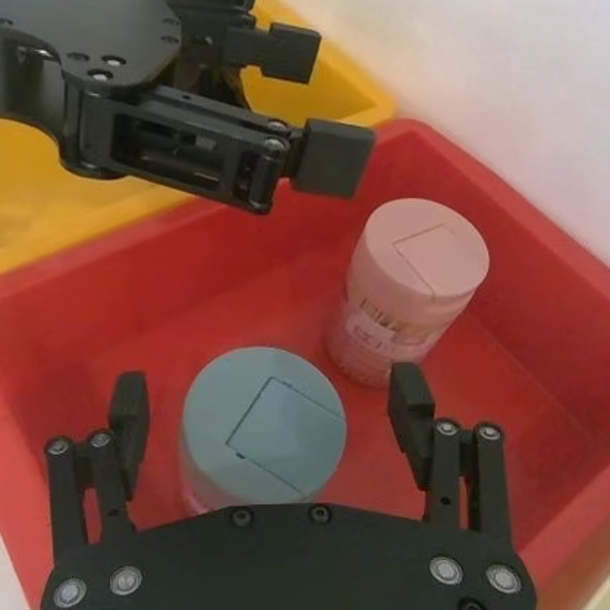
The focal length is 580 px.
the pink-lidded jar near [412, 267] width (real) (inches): 2
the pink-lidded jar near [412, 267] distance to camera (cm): 22
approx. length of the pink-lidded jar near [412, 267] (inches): 3
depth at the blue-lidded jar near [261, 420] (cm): 17
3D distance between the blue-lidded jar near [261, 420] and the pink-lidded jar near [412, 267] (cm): 9
